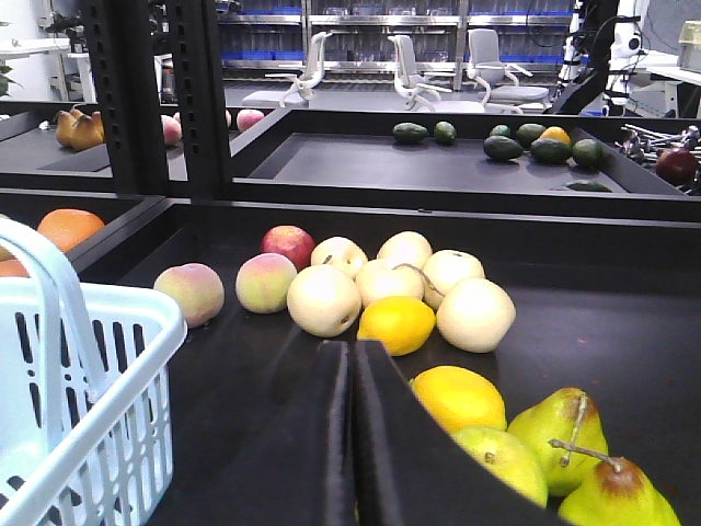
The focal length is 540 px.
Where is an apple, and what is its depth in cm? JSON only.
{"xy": [264, 278], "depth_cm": 65.9}
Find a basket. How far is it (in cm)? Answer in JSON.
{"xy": [85, 347], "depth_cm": 29.1}
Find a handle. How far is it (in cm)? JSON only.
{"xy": [59, 293], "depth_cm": 27.5}
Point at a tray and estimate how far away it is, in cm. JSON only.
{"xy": [605, 290], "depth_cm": 74.0}
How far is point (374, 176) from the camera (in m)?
1.21
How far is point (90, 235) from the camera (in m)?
0.76
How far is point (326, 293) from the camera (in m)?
0.60
